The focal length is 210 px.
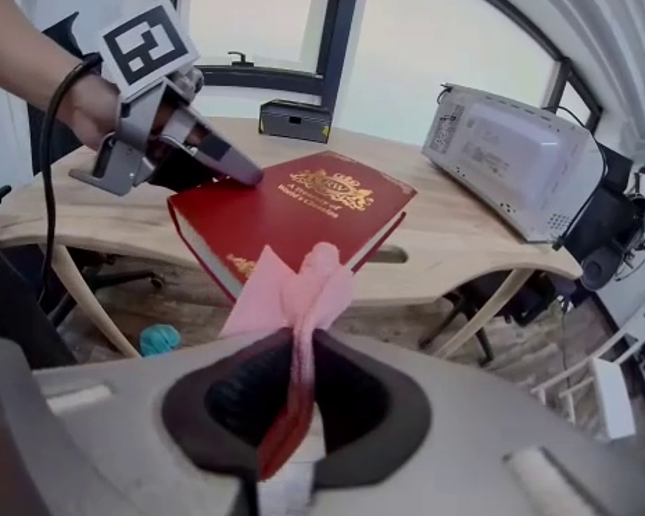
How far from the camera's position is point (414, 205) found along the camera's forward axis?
364mm

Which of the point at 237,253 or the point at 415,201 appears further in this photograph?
the point at 415,201

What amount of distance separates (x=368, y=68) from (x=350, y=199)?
1133mm

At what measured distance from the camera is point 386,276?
0.750 ft

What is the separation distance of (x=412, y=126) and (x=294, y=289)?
138.9 cm

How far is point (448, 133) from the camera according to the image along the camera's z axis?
0.49 meters

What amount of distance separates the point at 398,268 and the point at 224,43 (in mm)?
1292

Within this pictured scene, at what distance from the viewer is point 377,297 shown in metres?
0.21

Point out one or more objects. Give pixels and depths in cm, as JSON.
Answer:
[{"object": "pink cloth", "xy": [301, 289], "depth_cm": 12.1}]

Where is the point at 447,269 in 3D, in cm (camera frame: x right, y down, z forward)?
(16.2, 1.9, 25.6)

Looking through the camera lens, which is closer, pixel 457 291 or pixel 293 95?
pixel 293 95

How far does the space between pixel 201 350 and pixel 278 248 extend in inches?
3.55

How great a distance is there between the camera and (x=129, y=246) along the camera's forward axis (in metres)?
0.18

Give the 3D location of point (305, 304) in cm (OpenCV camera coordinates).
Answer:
(-0.9, 2.6, 11.6)

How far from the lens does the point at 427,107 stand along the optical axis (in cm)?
100.6

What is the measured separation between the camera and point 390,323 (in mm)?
1055

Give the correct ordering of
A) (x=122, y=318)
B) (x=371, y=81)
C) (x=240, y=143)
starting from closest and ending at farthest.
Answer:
(x=240, y=143), (x=122, y=318), (x=371, y=81)

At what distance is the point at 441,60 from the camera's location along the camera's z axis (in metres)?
0.80
